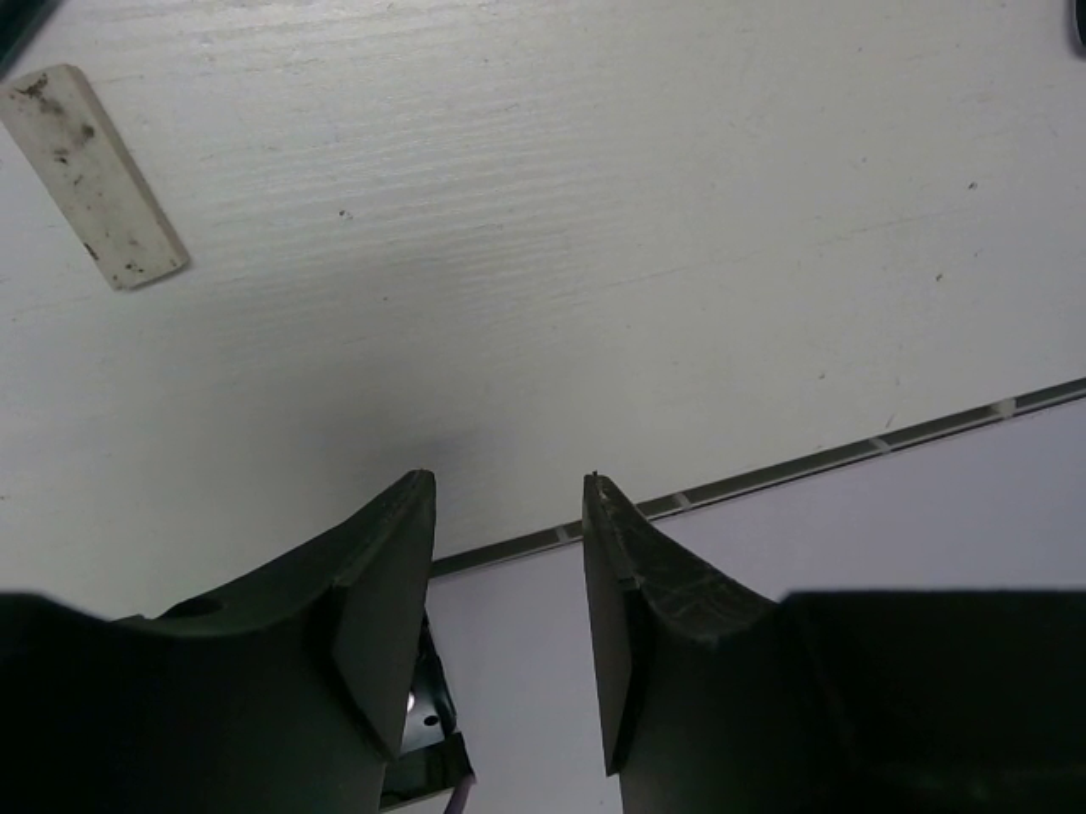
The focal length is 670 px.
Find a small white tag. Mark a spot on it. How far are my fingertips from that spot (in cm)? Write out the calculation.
Where the fingertips would meet: pixel (506, 488), depth ≈ 14.9 cm
Small white tag: pixel (94, 173), depth ≈ 17.2 cm
Ahead = object depth − fingertip depth = 17.2 − 14.9 = 2.3 cm
Right of the fingertips ≈ -10.9 cm
Down from the fingertips ≈ -8.0 cm
Total distance = √(ahead² + right² + down²) = √(2.3² + (-10.9)² + (-8.0)²) = 13.7 cm
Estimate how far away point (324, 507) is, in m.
0.240
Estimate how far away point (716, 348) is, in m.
0.252
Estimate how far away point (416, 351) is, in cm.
22.4
